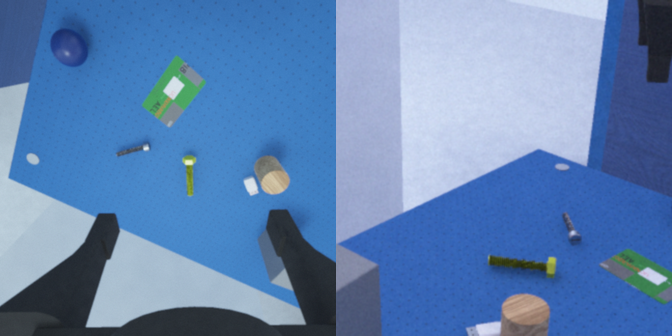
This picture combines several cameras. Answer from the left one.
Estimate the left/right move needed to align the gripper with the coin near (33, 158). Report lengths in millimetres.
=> 266 millimetres to the left
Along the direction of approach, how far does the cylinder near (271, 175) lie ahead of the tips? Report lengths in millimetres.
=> 179 millimetres
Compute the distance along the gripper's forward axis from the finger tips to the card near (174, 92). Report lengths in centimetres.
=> 24.2 centimetres
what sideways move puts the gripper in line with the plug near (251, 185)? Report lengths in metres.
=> 0.105 metres to the right
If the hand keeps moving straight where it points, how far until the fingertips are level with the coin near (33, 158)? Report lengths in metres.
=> 0.247 metres
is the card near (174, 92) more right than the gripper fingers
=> No
